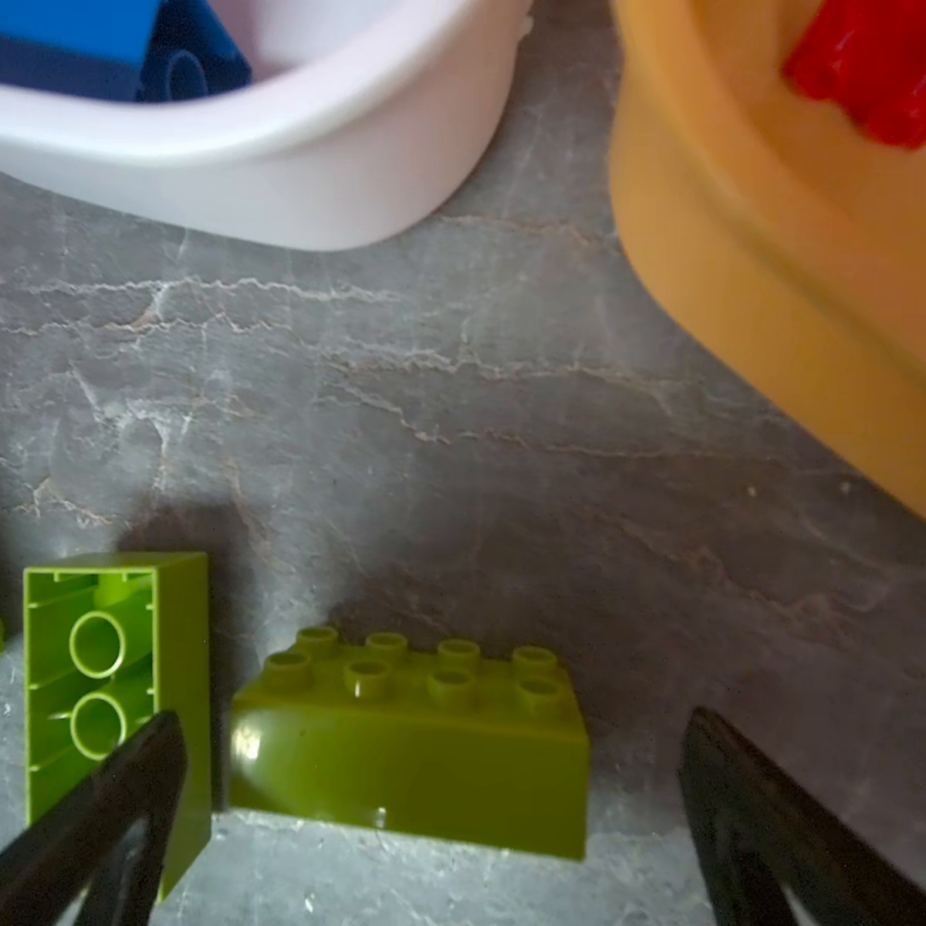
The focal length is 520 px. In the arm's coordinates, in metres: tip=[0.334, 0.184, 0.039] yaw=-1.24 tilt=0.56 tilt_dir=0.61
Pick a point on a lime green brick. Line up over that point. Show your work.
Lime green brick: at (116, 609)
Spot straight below the gripper: (417, 746)
Error right in the picture ≈ -0.068 m
Error up in the picture ≈ 0.019 m
Picture right, in the arm's axes = (cos(yaw), sin(yaw)) = (cos(-1.24), sin(-1.24)) = (0.325, -0.946)
Picture up, in the arm's axes = (-sin(yaw), cos(yaw)) = (0.946, 0.325)
Move = error right × picture right + error up × picture up = -0.068 × (0.325, -0.946) + 0.019 × (0.946, 0.325) = (-0.004, 0.071) m
Goal = tip + move = (0.334, 0.184) + (-0.004, 0.071) = (0.330, 0.255) m
Distance to move = √((-0.004)² + 0.071²) = 0.071 m
Lined up already (within 0.02 m)? 0.071 ≥ 0.02, so no
